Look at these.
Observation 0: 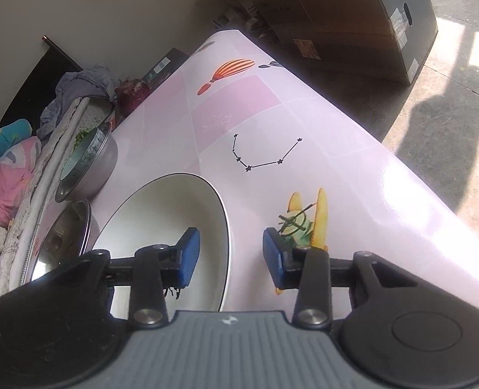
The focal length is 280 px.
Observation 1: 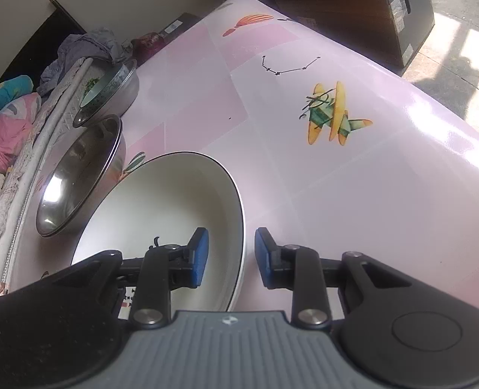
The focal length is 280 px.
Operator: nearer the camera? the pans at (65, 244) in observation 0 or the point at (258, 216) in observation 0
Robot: the point at (258, 216) in observation 0
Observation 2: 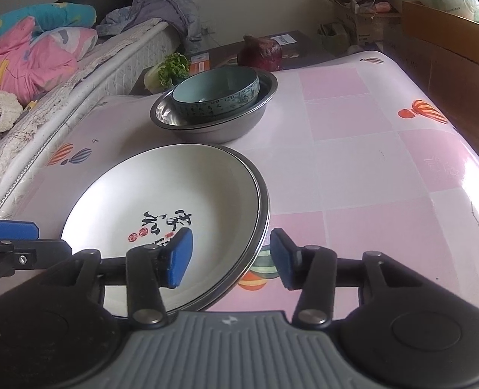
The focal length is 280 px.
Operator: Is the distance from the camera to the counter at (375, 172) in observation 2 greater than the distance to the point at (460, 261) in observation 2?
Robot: yep
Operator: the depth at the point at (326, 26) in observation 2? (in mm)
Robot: 1466 mm
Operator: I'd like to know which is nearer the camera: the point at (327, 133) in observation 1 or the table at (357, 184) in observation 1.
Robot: the table at (357, 184) in observation 1
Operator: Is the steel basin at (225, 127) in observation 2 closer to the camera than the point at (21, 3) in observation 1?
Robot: yep
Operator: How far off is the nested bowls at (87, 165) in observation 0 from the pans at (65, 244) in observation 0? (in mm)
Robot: 131 mm
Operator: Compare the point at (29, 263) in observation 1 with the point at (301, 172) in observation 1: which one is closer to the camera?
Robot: the point at (301, 172) in observation 1
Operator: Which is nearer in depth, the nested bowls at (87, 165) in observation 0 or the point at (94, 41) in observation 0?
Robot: the nested bowls at (87, 165) in observation 0
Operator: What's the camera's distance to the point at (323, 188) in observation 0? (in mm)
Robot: 177 mm
